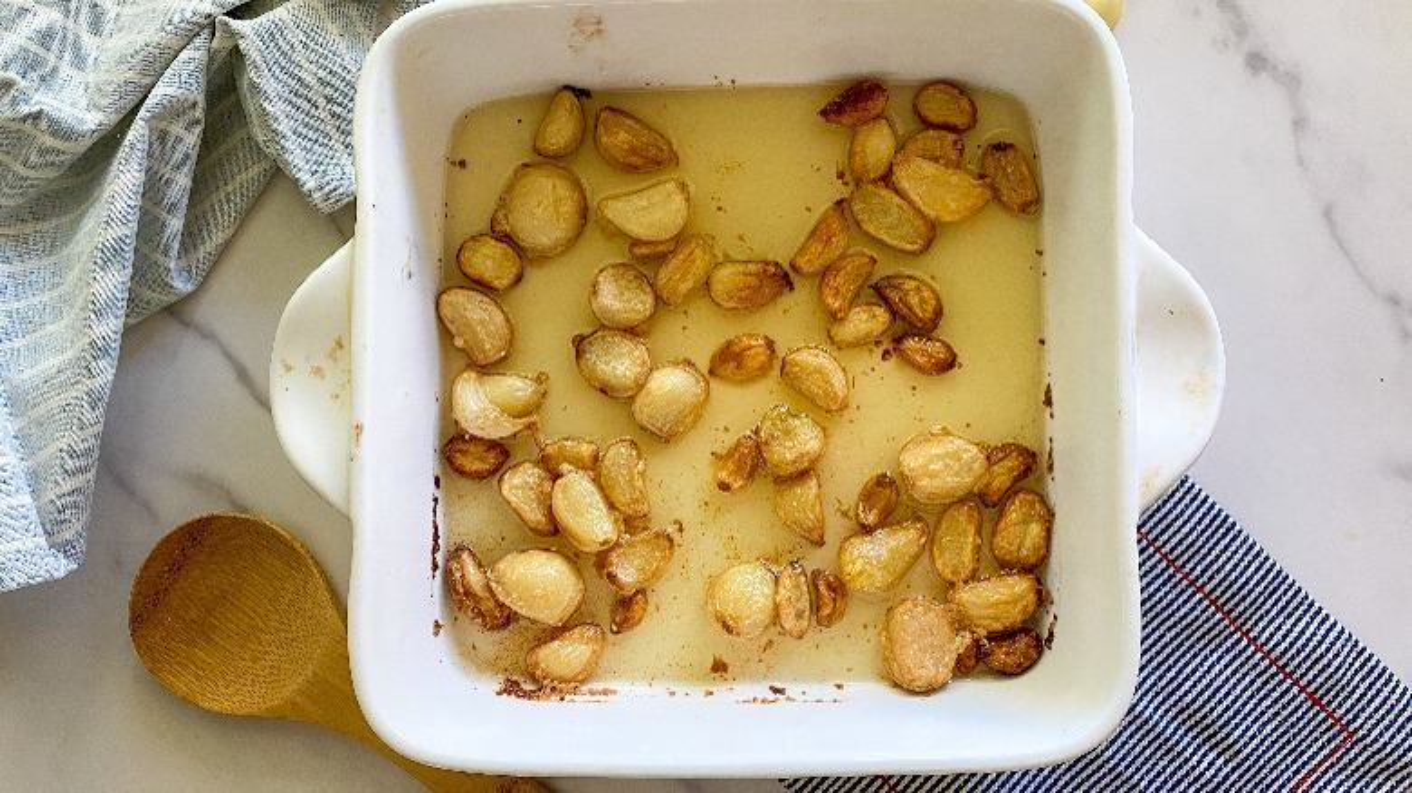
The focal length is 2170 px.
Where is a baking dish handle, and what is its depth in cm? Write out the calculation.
Pixel: (1173, 368)
Edge pixels: (1166, 252), (1173, 484)
Size in the image = √((1173 - 1166)² + (484 - 252)²) = 232 px
True size ≈ 6.3 cm
Distance from the camera = focal length · true size / size in the image = 2170 · 6.3 / 232 = 58.9 cm
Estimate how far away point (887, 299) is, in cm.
62.8
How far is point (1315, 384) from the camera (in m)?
0.658
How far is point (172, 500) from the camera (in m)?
0.670
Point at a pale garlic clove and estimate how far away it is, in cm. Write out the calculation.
Pixel: (998, 601)
Edge pixels: (956, 607), (1043, 592)
Size in the image = √((1043 - 956)² + (607 - 592)²) = 88 px
True size ≈ 2.5 cm
Distance from the camera = focal length · true size / size in the image = 2170 · 2.5 / 88 = 61.6 cm
